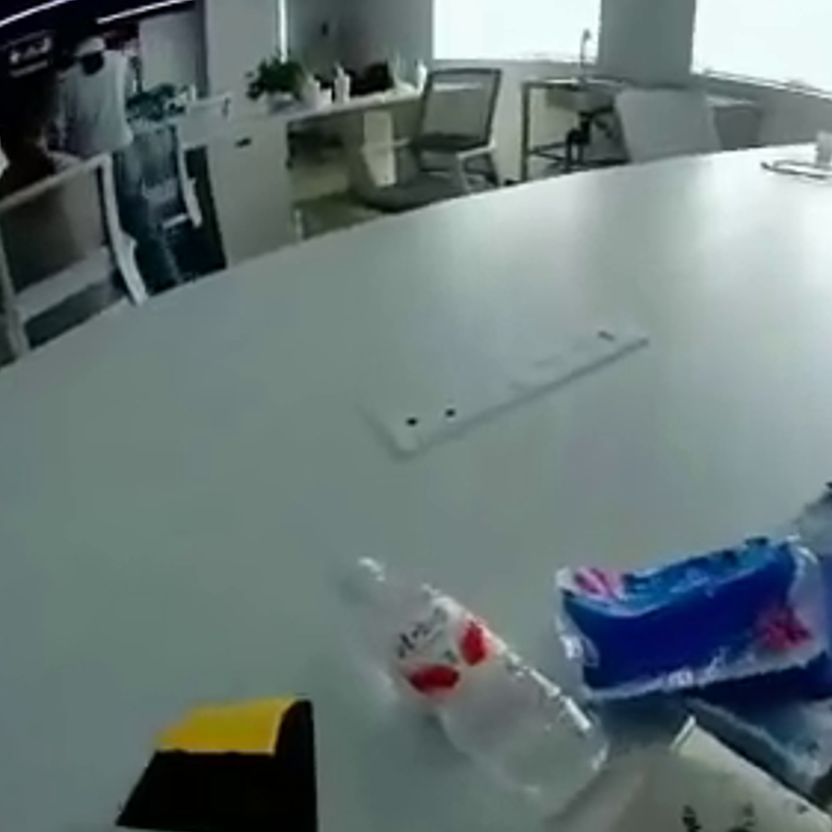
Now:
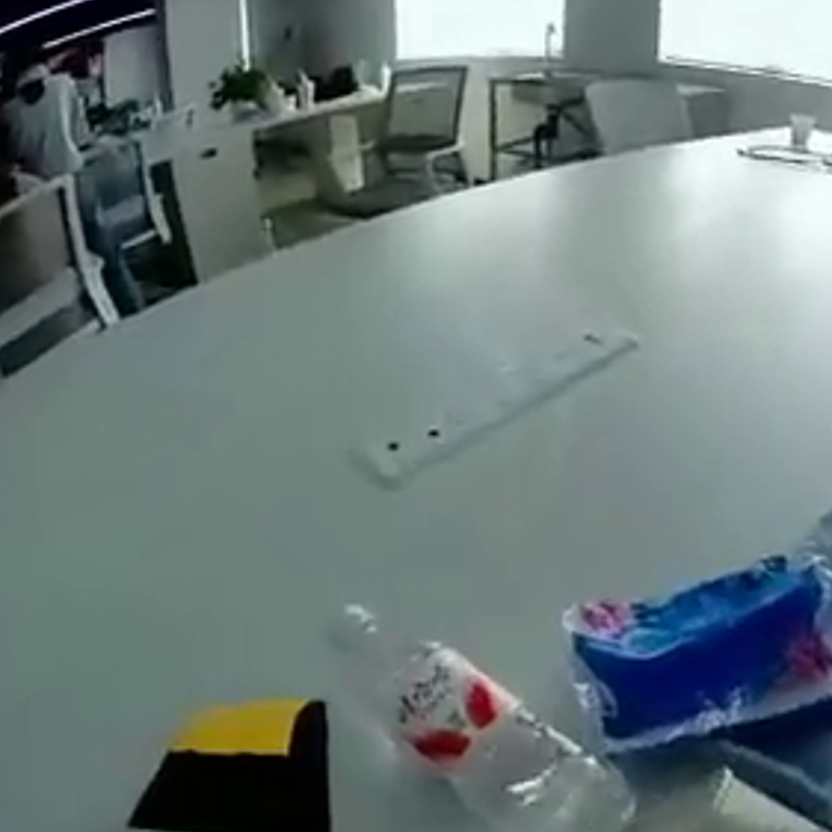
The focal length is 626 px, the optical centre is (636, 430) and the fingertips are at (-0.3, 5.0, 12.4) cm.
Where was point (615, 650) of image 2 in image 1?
[602, 609]
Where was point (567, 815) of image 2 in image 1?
[544, 756]
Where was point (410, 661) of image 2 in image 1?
[412, 602]
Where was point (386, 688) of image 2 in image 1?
[388, 628]
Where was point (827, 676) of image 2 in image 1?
[797, 647]
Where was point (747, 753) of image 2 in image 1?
[715, 710]
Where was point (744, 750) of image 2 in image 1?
[713, 707]
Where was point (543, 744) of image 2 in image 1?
[526, 686]
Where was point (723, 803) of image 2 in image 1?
[682, 746]
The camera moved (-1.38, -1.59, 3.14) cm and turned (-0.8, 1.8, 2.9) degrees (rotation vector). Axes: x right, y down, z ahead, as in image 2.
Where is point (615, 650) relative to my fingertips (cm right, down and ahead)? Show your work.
In image 1: (602, 609)
Lens distortion: too large to triangulate
Estimated depth ≈ 28.4 cm
Right of the camera ≈ -1.0 cm
Down from the camera ≈ 10.5 cm
From the fingertips = (right, down, depth) - fingertips = (-1.0, 10.5, 28.4) - (-0.3, 5.0, 12.4) = (-0.7, 5.5, 16.0) cm
Would the fingertips close on that exact spot? no
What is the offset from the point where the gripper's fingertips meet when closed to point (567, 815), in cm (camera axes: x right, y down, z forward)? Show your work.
In image 1: (544, 756)
Lens distortion: too large to triangulate
Estimated depth ≈ 22.1 cm
Right of the camera ≈ -2.9 cm
Down from the camera ≈ 15.9 cm
From the fingertips = (right, down, depth) - fingertips = (-2.9, 15.9, 22.1) - (-0.3, 5.0, 12.4) = (-2.6, 10.9, 9.7) cm
Would the fingertips close on that exact spot? no
